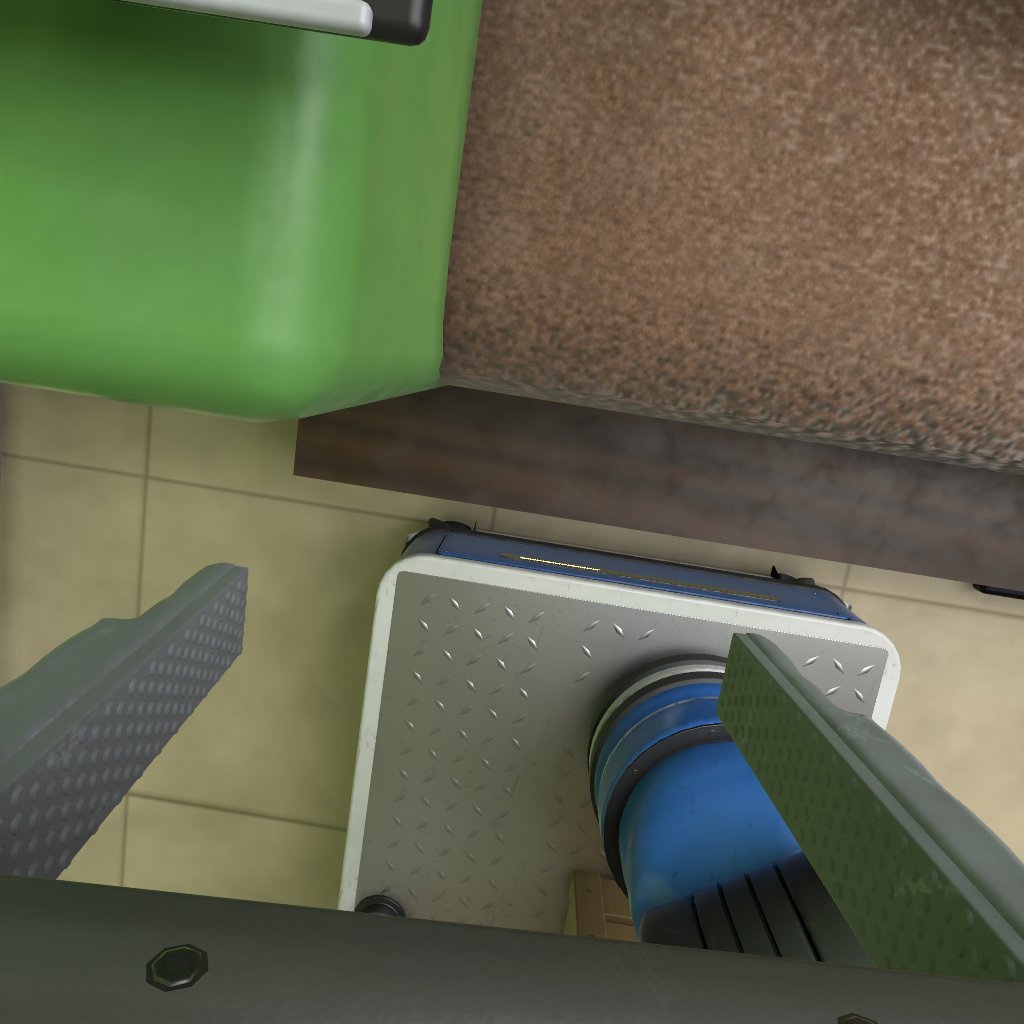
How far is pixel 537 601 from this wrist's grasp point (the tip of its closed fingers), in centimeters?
57.0

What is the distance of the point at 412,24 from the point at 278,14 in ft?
0.088

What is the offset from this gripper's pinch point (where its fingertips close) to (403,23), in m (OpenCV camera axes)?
(-0.016, -0.134, -0.050)

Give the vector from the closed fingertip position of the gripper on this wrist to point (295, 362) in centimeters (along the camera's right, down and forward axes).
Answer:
(-6.1, -8.1, 3.3)

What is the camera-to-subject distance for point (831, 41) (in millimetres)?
413

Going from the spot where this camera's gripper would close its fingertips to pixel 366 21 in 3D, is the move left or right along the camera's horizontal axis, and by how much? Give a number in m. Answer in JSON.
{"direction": "left", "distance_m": 0.023}

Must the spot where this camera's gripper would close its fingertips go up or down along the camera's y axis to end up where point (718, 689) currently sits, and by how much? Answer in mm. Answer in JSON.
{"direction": "down", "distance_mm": 122}

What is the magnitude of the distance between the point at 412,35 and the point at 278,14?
2.7 centimetres

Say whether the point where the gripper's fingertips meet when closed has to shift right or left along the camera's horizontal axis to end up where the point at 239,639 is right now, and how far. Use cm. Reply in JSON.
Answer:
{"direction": "left", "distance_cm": 6.5}

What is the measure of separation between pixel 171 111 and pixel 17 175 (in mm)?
50

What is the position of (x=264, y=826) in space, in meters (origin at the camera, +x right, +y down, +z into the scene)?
(-0.368, 0.467, 1.137)

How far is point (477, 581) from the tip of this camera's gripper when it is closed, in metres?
0.568

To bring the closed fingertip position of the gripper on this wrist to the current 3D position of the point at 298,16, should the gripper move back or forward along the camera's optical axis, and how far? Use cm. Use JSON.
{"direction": "back", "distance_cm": 5.2}

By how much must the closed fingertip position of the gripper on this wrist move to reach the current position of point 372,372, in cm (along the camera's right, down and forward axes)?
(-4.9, -9.0, 9.8)

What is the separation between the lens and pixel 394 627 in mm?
784

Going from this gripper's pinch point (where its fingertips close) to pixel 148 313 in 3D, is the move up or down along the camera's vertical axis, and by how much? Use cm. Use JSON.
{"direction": "up", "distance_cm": 9.4}

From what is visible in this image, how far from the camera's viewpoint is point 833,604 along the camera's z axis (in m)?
0.829

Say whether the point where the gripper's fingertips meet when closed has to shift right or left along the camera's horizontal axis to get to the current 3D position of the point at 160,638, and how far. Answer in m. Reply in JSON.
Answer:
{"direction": "left", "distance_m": 0.062}

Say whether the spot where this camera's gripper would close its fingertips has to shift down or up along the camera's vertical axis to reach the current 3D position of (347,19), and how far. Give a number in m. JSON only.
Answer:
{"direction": "up", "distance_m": 0.133}

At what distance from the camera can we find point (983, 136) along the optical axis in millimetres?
418
